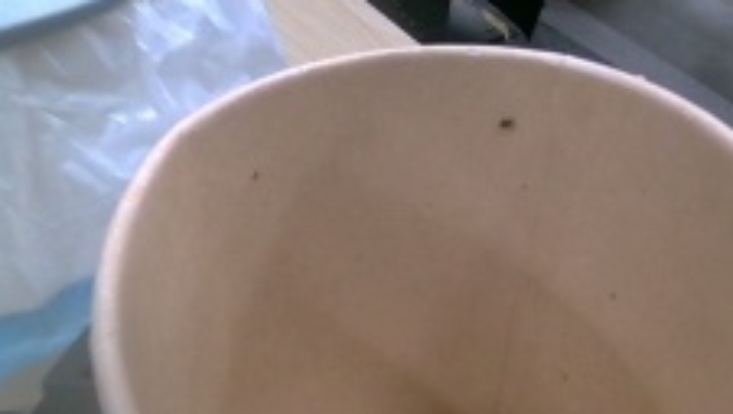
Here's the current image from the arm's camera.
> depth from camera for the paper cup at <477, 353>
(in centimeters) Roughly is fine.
Around 16 centimeters.
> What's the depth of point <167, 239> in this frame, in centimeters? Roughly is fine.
Point <167, 239> sits about 8 centimeters away.
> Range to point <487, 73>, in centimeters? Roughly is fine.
Around 10 centimeters.
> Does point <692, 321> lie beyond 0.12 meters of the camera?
No.
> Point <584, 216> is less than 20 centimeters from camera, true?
Yes.
